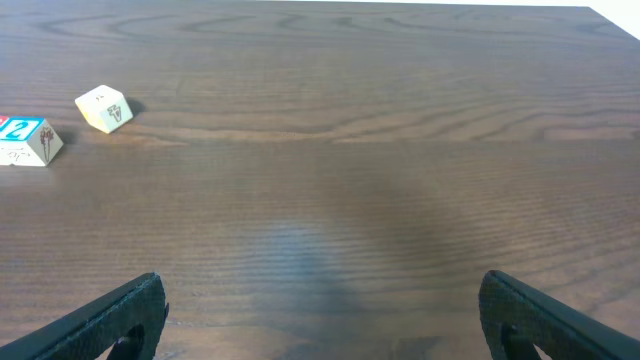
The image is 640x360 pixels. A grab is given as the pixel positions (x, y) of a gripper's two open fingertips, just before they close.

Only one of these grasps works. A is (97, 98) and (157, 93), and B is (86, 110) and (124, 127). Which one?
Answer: B

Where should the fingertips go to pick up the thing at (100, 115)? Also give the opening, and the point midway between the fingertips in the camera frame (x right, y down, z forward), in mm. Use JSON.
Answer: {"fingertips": [[83, 135], [134, 99]], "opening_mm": 62, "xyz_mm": [-204, -61, 318]}

